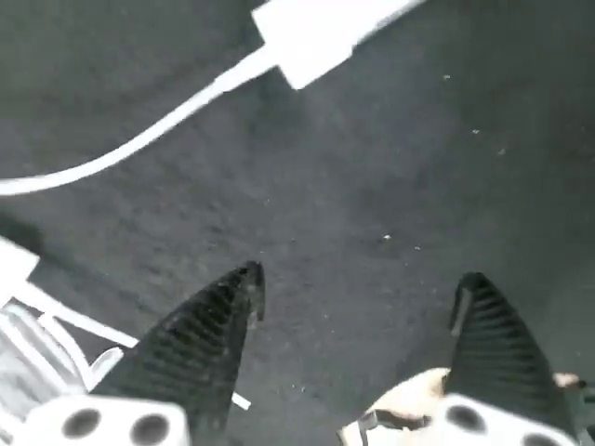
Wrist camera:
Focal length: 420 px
The spot at [250, 203] — depth (millimetres)?
153 millimetres
I want the one farther from the camera, the spot at [331, 137] or the spot at [534, 222].
The spot at [534, 222]
depth from camera for the spot at [222, 203]
(in millimetres)
152 millimetres
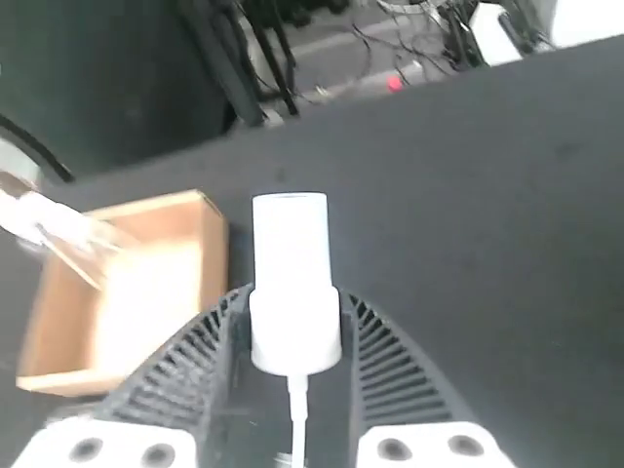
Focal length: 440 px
The spot at [354, 45] — depth (millimetres)?
1377 millimetres
I want the one farther from the camera, the spot at [360, 73] or the spot at [282, 343].
The spot at [360, 73]
depth from camera for the spot at [309, 131]
(in millimetres)
427 millimetres
